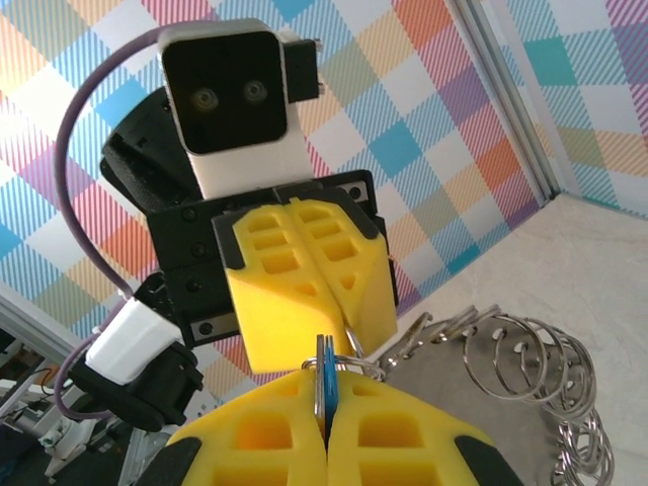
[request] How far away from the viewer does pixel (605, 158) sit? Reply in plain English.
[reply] Seen from the camera, pixel (605, 158) lies at a depth of 700 millimeters.
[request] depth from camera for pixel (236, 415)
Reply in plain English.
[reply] The distance between the lens and pixel (236, 415) is 71 millimeters.
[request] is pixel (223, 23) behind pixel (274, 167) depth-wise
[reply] No.
